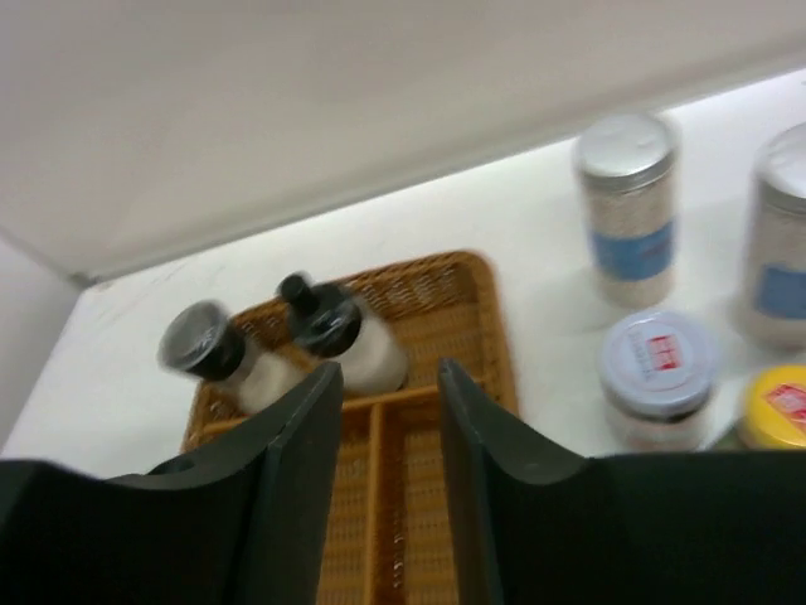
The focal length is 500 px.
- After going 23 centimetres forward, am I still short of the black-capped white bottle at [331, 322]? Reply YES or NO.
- NO
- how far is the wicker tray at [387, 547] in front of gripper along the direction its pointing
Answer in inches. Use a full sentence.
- The fingertips would come level with the wicker tray at [387, 547] after a forward move of 0.4 inches.
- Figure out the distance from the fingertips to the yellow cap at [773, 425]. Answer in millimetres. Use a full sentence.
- The yellow cap at [773, 425] lies roughly 126 millimetres from the fingertips.
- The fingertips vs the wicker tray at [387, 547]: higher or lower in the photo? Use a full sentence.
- In the photo, the fingertips appear higher than the wicker tray at [387, 547].
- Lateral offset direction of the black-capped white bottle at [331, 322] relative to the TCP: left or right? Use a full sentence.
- Relative to the gripper, the black-capped white bottle at [331, 322] is on the left.
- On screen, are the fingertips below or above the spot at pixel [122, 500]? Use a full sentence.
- The fingertips appear above the spot at pixel [122, 500] in the image.
